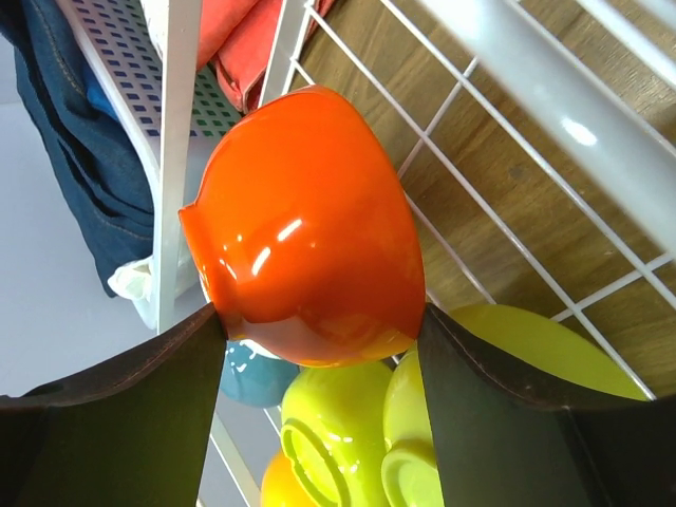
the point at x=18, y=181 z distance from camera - 480 millimetres
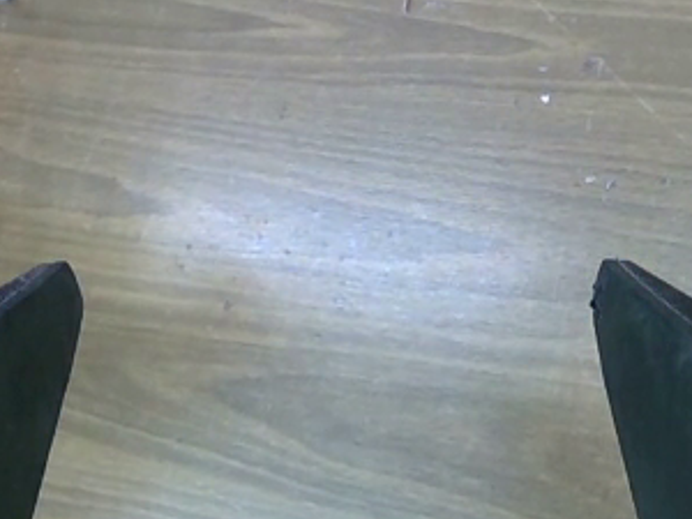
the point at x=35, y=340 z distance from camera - 134 millimetres
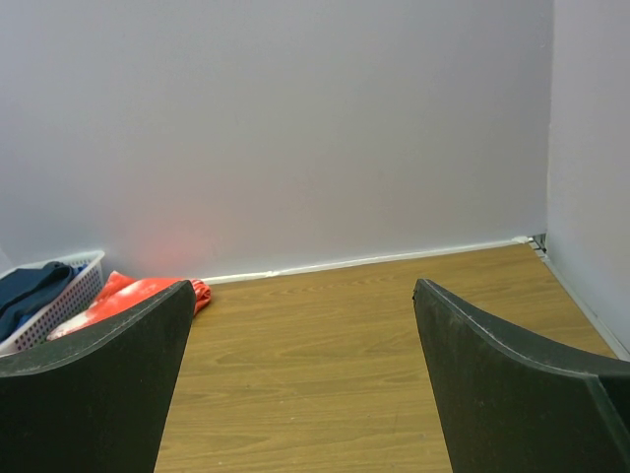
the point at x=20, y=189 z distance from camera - 828 millimetres
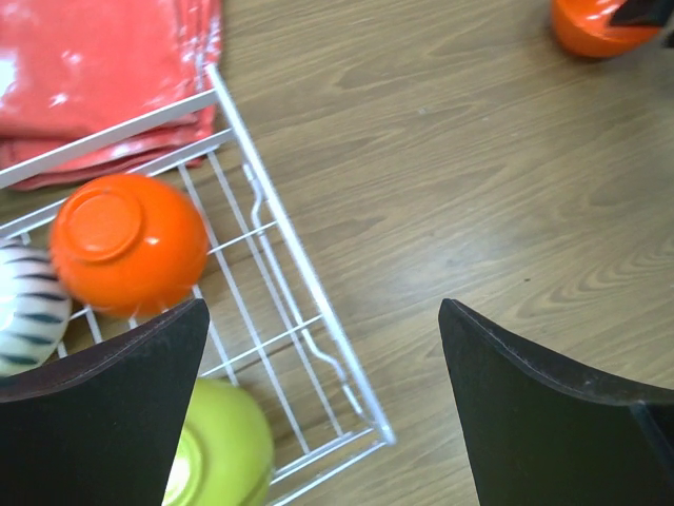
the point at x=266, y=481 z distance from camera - 265 millimetres
